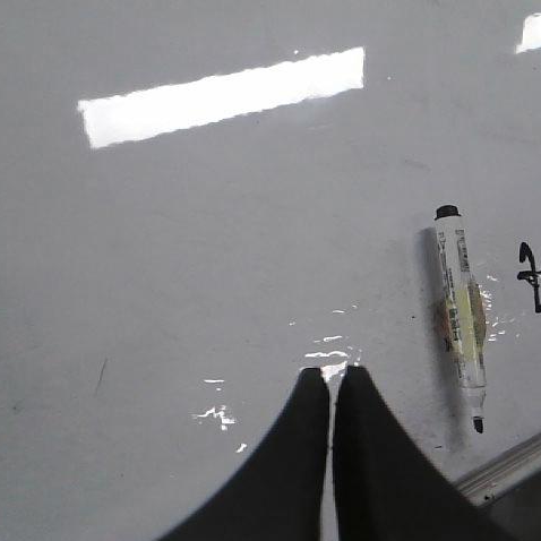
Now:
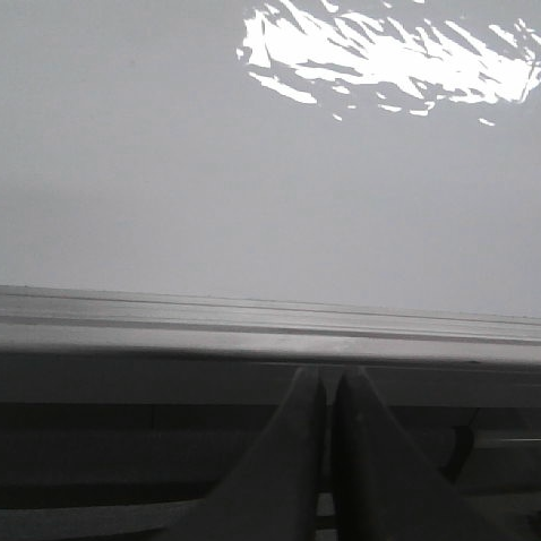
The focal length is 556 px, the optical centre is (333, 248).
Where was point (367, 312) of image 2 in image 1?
out of view
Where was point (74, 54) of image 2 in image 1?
out of view
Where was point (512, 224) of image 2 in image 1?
hidden
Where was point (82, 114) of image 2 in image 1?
out of view
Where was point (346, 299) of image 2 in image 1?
out of view
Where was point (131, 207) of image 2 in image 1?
out of view
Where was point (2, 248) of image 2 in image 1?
out of view
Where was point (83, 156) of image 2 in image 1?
out of view
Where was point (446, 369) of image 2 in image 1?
out of view
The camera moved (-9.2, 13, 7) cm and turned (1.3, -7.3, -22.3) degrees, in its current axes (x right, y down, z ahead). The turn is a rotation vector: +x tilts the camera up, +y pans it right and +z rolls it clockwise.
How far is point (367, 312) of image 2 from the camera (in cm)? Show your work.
In image 1: out of view, so can't triangulate
Depth by eye ≈ 20.5 cm
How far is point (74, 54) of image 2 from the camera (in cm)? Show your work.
In image 1: out of view, so can't triangulate
Depth by eye ≈ 18.6 cm
